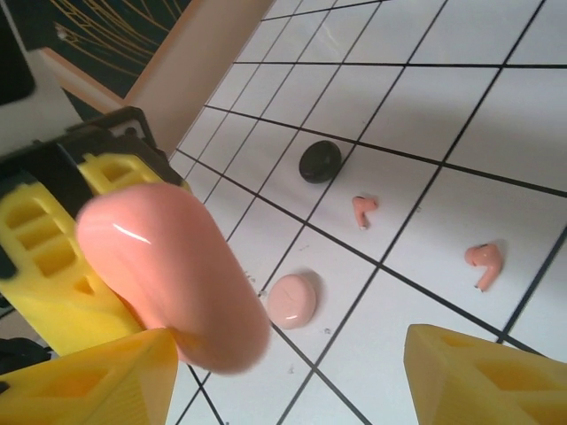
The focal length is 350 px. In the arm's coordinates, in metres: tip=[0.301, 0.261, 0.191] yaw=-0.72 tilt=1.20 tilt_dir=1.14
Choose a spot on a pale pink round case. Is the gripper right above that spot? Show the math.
Pale pink round case: at (292, 299)
Spot straight below the gripper: (472, 414)
Offset right in the picture ≈ -0.119 m
Offset up in the picture ≈ 0.099 m
Picture right, in the arm's axes = (cos(yaw), sin(yaw)) = (cos(-0.72), sin(-0.72)) = (0.752, -0.659)
Picture up, in the arm's axes = (-sin(yaw), cos(yaw)) = (0.659, 0.752)
Move = offset right × picture right + offset up × picture up = -0.119 × (0.752, -0.659) + 0.099 × (0.659, 0.752) = (-0.024, 0.153) m
Target = tip + move = (0.301, 0.261) + (-0.024, 0.153) = (0.277, 0.414) m
Length of the move = √((-0.024)² + 0.153²) = 0.155 m
Lined up (within 0.02 m)? 0.155 ≥ 0.02, so no
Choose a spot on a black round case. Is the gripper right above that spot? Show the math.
Black round case: at (320, 161)
Spot straight below the gripper: (472, 414)
Offset right in the picture ≈ -0.070 m
Offset up in the picture ≈ 0.235 m
Picture right, in the arm's axes = (cos(yaw), sin(yaw)) = (cos(-0.72), sin(-0.72)) = (0.752, -0.659)
Picture up, in the arm's axes = (-sin(yaw), cos(yaw)) = (0.659, 0.752)
Move = offset right × picture right + offset up × picture up = -0.070 × (0.752, -0.659) + 0.235 × (0.659, 0.752) = (0.102, 0.223) m
Target = tip + move = (0.301, 0.261) + (0.102, 0.223) = (0.403, 0.484) m
Length of the move = √(0.102² + 0.223²) = 0.245 m
Lined up (within 0.02 m)? 0.245 ≥ 0.02, so no
